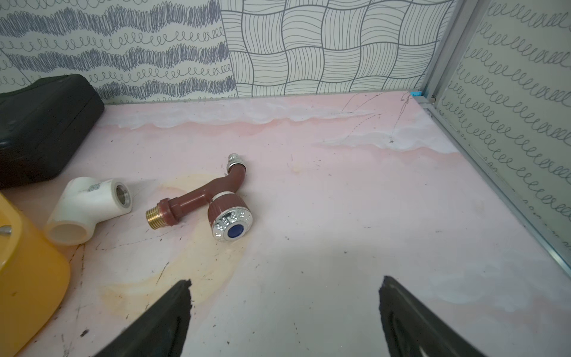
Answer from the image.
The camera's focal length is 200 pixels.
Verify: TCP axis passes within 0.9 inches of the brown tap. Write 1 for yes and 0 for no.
0
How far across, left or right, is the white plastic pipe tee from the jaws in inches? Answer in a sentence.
I need to move sideways to line up with the white plastic pipe tee, and the move is 7.4 inches to the left.
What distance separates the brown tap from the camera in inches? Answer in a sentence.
The range from the camera to the brown tap is 6.9 inches.
